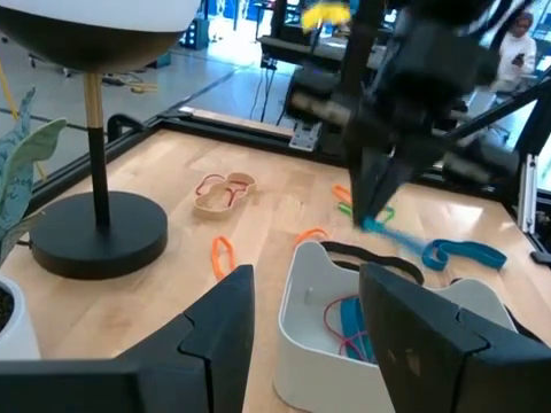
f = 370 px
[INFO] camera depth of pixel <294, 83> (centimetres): 28.2
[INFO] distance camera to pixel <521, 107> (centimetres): 67.7
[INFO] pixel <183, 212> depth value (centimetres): 53.2
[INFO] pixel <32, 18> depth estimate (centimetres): 25.6
